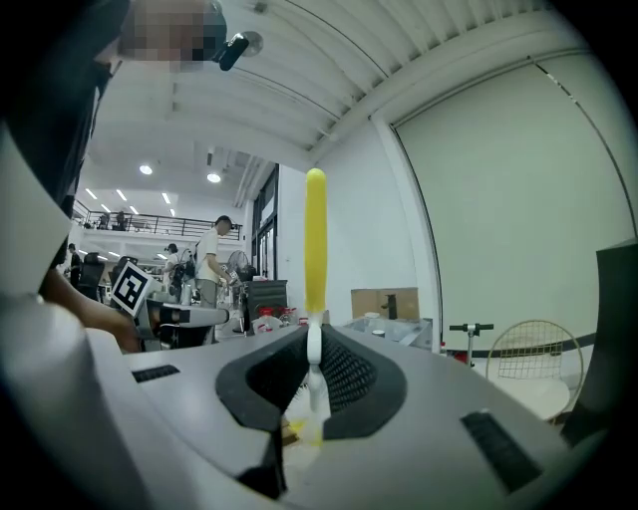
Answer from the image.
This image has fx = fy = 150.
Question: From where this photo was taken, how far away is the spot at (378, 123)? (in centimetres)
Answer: 117

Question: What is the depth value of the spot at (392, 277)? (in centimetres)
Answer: 109

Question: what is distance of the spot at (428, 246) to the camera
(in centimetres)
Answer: 92

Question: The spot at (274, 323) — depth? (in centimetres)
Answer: 145

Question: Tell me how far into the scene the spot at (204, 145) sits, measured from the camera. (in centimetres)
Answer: 375

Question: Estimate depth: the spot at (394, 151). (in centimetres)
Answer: 106

